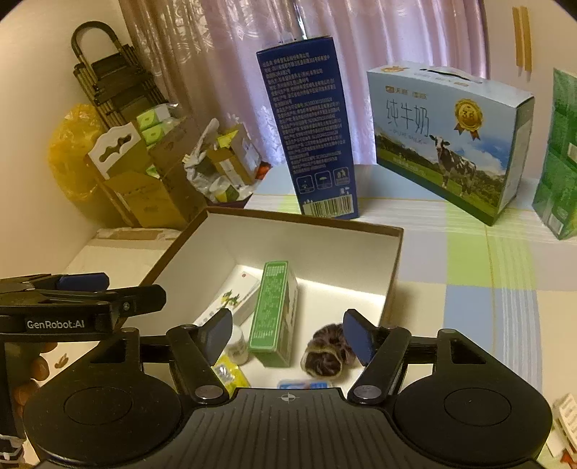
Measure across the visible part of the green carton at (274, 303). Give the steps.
Actual span ≈ 12.6 cm
Edge pixels: (267, 367), (279, 260)
Span in the image = √((279 - 267)² + (367 - 260)²) = 108 px
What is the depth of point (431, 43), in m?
0.801
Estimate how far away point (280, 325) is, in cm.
26.9
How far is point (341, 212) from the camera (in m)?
0.416
